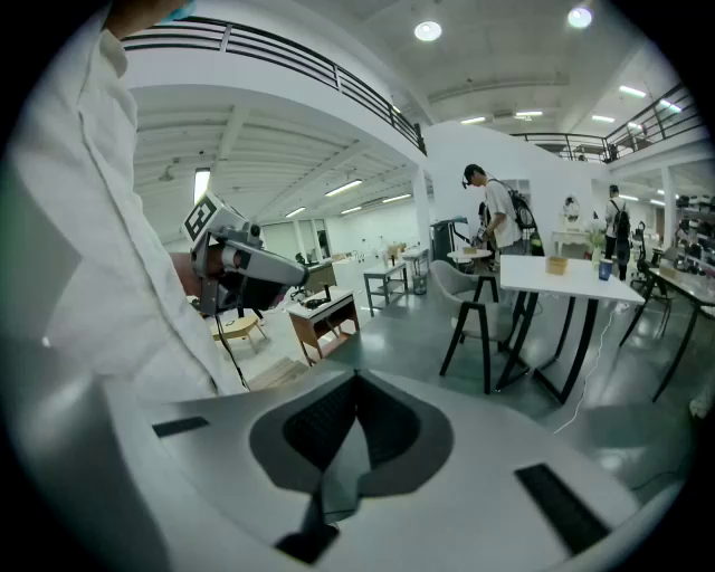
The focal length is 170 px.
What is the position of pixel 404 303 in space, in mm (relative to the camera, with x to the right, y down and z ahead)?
(630, 224, 2328)

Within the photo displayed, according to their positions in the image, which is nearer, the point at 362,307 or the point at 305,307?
the point at 305,307

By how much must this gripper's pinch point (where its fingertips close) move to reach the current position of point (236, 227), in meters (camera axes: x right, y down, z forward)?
(-0.164, -0.136, 0.088)

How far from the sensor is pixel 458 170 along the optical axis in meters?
3.22

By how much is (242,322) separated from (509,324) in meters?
3.14

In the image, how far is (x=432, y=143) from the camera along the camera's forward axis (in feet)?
10.84

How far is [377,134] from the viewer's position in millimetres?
1949

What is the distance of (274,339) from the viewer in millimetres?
2508

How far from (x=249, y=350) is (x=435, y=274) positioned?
275.9cm

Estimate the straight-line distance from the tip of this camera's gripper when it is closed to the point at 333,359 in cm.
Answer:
154.7

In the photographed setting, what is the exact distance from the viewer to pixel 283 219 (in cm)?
516.1

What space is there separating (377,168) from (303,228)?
3.13 metres

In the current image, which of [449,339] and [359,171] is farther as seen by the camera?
[359,171]

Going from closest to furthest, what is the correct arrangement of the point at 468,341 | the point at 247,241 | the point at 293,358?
the point at 247,241 → the point at 468,341 → the point at 293,358

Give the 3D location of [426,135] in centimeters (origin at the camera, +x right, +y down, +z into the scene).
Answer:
(169.7, -391.9, 331.2)

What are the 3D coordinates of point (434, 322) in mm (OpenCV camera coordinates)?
(802, 380, 1733)

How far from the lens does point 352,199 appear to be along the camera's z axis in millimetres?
5434

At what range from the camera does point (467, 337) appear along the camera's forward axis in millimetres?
1370

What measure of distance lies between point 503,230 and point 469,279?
779mm

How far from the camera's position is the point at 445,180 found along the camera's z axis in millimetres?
3494

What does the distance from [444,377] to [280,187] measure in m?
4.68

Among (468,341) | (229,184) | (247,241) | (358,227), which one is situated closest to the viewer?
(247,241)

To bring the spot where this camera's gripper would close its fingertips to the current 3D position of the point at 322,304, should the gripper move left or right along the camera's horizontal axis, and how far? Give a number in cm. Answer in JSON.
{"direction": "left", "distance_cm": 34.6}

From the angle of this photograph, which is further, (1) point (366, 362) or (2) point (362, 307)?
(2) point (362, 307)

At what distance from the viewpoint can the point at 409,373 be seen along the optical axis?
1.17 meters

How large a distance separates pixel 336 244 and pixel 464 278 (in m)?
5.50

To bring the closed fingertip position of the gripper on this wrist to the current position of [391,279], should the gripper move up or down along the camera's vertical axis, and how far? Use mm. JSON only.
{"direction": "up", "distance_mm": 190}
